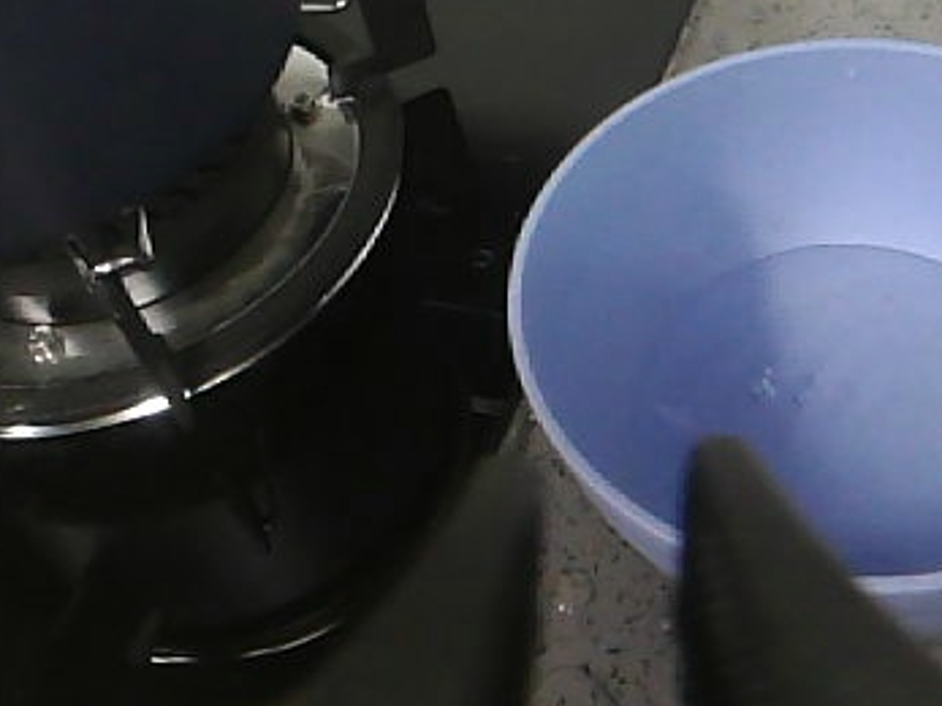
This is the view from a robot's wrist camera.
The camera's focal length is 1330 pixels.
How far are the gripper fingertips from the light blue bowl at [891, 264]?
9.8 in
